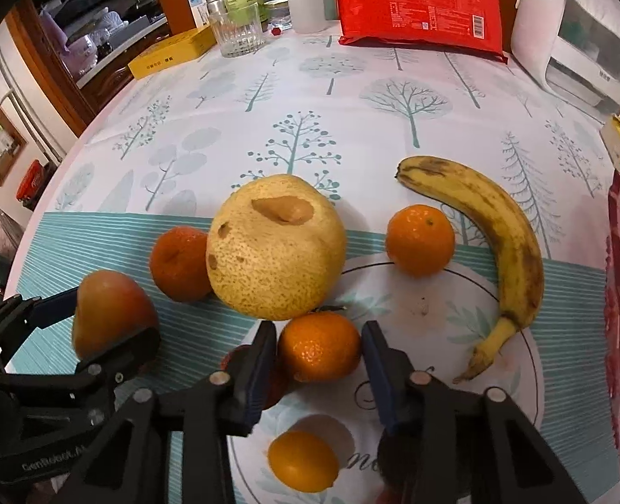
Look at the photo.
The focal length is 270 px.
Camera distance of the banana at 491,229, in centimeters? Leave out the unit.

13.8

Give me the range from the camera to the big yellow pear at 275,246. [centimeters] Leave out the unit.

9.9

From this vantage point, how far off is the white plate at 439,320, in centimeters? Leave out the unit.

13.7

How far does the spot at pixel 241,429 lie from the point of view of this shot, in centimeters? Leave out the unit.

6.2

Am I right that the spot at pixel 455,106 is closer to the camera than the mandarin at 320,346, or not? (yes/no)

no

